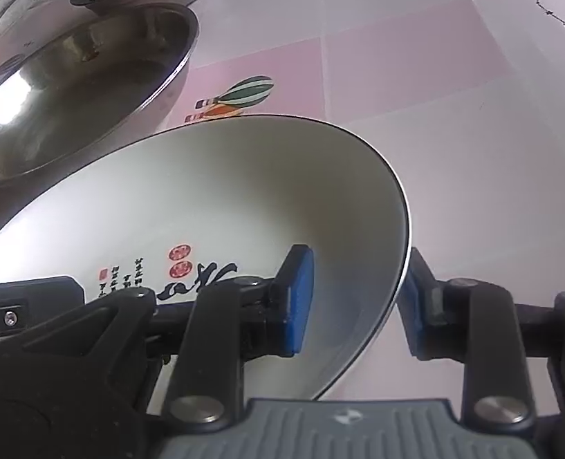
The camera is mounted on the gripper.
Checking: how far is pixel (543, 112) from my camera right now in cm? 21.8
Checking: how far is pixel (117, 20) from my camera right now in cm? 37.7
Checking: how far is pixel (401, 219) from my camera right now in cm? 14.6
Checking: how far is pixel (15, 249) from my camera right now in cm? 20.5
